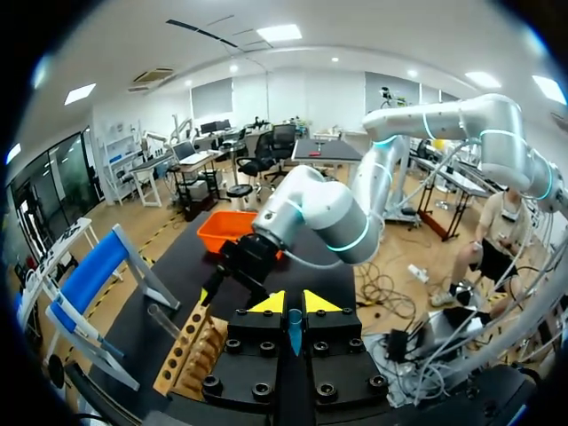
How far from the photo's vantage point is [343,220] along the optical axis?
30.8 centimetres

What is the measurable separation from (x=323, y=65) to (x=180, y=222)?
4688 millimetres

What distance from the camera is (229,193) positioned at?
2017mm

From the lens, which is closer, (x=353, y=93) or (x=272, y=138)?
(x=272, y=138)

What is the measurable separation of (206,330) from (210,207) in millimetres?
2415

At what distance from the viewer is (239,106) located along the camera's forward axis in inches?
182.14

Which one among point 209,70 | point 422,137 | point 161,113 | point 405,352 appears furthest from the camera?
point 161,113

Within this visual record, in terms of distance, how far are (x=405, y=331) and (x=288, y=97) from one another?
5.284 meters

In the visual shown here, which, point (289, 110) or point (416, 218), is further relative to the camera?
point (289, 110)

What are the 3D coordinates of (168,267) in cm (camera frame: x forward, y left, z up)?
(54.6, 44.2, -15.9)

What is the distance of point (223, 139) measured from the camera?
186.48 inches

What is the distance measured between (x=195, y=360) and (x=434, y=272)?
1.933 meters

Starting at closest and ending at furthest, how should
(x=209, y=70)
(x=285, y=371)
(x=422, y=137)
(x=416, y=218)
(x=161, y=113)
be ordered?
1. (x=285, y=371)
2. (x=422, y=137)
3. (x=416, y=218)
4. (x=209, y=70)
5. (x=161, y=113)

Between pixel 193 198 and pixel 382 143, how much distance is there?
264.7 centimetres

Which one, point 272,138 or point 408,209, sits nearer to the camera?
point 408,209

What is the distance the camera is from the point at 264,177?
3241 mm

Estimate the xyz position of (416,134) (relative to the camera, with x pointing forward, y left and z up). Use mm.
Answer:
(391, -334, 239)

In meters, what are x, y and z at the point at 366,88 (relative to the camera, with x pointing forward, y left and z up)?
(3.782, -1.941, 3.550)

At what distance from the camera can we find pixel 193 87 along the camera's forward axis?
4.119m

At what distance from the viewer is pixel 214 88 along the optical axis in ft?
14.132

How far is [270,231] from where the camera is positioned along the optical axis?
35.4 centimetres

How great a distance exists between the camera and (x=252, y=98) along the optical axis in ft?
14.600

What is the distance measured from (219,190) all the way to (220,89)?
3895 mm
